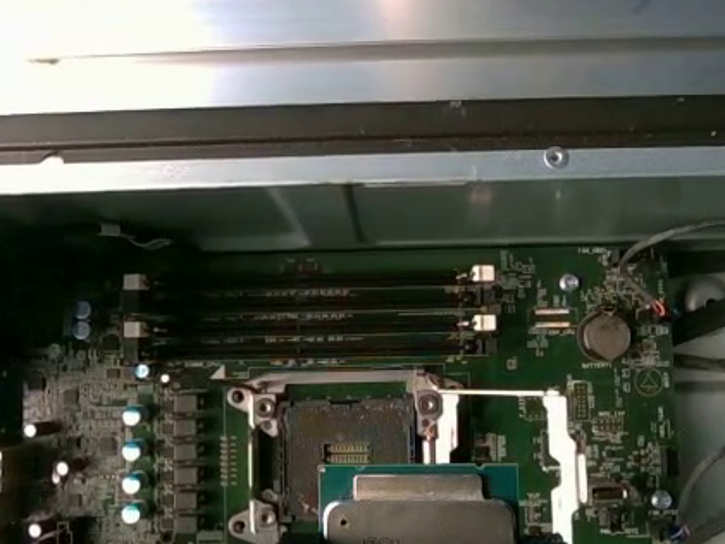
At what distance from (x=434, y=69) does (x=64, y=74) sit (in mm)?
180

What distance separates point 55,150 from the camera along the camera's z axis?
15.9cm

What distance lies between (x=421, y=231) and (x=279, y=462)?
0.379 feet

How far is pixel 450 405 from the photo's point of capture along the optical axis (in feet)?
0.944

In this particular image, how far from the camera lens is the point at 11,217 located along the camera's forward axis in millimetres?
241

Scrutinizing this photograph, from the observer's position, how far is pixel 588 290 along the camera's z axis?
0.297 meters

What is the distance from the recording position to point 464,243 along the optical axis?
29.5cm

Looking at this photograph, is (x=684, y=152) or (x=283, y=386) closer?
(x=684, y=152)

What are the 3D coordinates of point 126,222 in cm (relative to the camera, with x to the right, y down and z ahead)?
(-9.0, -1.9, 26.2)

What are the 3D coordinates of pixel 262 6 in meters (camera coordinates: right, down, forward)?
(-0.048, -0.129, 0.336)

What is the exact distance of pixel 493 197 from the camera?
21.3 centimetres

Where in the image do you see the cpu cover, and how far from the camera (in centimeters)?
(557,469), 28.9 centimeters

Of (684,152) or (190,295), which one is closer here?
(684,152)

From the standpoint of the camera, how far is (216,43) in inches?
13.18

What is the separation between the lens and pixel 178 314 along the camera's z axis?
30.3 cm

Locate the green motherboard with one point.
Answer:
[613,445]

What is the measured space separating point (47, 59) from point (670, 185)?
0.955 feet

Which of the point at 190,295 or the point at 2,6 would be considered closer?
the point at 190,295

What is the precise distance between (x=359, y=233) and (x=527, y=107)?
0.127m
